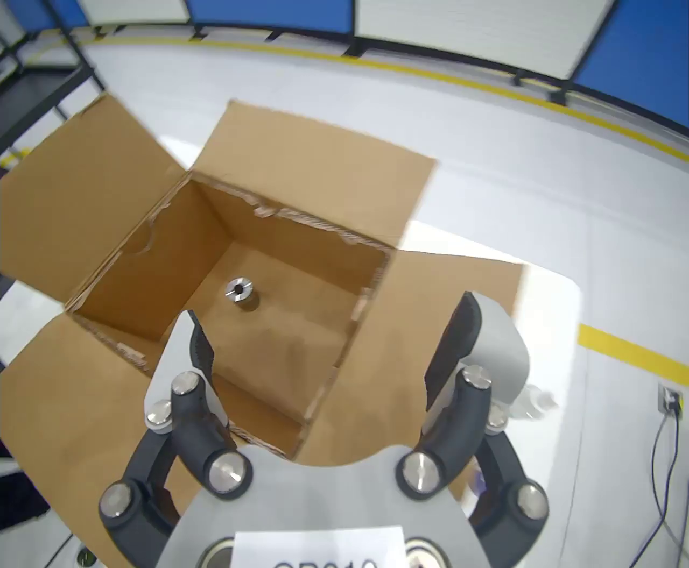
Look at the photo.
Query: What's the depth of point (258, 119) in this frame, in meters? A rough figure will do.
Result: 0.35
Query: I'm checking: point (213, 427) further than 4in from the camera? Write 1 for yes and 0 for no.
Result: 0
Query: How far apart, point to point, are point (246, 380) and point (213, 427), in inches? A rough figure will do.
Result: 13
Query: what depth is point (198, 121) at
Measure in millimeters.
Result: 1598
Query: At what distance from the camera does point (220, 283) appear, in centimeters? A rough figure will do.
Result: 45
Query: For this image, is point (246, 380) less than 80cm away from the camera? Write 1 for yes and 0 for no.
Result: 1
